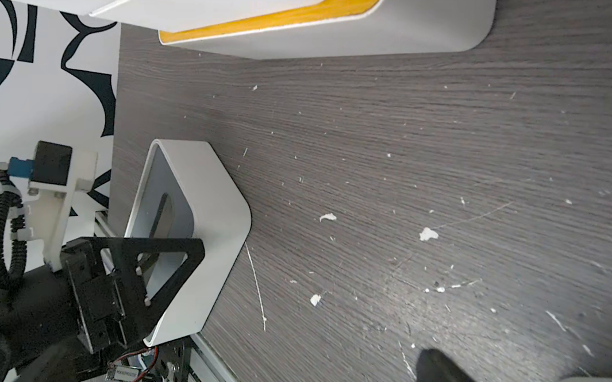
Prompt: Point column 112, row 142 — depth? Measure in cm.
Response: It's about 69.6 cm away.

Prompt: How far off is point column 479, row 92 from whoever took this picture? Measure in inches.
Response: Its depth is about 8.4 in.

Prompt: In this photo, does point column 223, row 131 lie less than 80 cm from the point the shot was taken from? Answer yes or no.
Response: Yes.

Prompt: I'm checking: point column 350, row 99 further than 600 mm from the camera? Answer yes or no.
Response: No.

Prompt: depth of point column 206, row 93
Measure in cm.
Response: Depth: 42.1 cm.

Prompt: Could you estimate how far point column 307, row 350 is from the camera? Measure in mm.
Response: Point column 307, row 350 sits about 319 mm away.

